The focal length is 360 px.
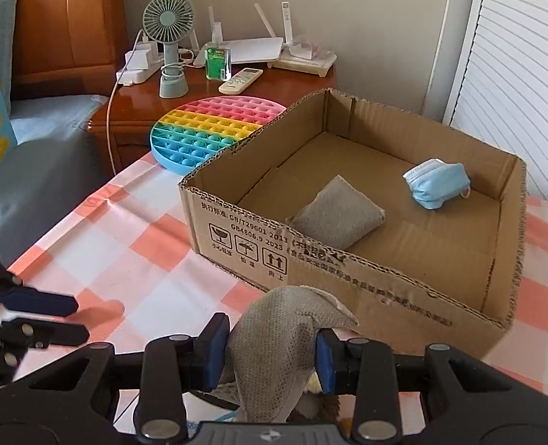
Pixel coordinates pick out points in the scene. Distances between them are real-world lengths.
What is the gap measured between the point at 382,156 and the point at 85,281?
0.355 metres

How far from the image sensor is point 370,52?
88.1 cm

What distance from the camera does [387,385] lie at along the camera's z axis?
2.86 inches

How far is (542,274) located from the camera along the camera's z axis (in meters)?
0.308

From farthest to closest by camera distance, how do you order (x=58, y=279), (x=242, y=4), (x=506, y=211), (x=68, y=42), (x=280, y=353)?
(x=242, y=4) → (x=68, y=42) → (x=506, y=211) → (x=58, y=279) → (x=280, y=353)

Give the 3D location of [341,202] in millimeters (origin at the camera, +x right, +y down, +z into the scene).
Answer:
(60, -18, 322)

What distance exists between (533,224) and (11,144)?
899 mm

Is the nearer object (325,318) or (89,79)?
(325,318)

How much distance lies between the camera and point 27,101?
0.781m

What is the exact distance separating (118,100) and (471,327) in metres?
0.749

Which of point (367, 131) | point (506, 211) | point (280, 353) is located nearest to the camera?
point (280, 353)

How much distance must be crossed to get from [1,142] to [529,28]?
1037 mm

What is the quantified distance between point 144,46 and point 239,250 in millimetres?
673

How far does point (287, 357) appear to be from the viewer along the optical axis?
123mm

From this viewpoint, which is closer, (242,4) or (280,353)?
(280,353)

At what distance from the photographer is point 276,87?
723 mm

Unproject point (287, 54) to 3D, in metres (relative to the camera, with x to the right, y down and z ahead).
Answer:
(0.031, -0.395, 0.801)

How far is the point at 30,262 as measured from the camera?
30.5 cm

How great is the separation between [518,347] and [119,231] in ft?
1.282

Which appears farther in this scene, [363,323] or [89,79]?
[89,79]

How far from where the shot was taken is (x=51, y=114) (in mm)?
712

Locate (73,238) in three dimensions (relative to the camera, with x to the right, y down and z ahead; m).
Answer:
(-0.205, 0.015, 0.336)

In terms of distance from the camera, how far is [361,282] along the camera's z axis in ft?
0.741
